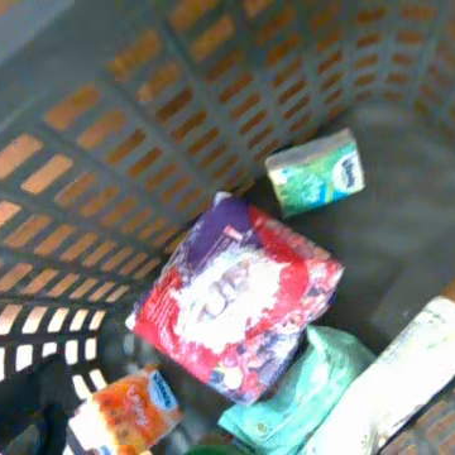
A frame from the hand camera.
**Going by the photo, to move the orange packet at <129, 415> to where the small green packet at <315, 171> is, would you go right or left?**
right

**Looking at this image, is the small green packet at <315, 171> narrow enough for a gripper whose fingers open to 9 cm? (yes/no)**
yes

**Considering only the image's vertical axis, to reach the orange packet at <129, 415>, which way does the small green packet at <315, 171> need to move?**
down

